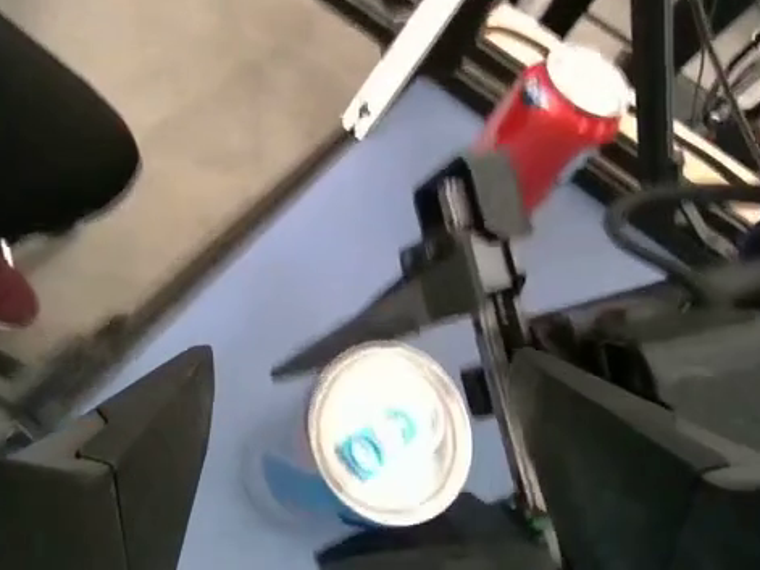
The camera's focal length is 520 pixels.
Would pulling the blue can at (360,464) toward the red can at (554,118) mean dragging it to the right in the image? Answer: yes
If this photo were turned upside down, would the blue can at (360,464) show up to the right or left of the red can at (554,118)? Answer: right
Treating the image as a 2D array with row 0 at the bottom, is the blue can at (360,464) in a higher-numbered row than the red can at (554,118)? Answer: no
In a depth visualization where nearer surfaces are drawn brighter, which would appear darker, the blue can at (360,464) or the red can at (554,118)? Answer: the red can
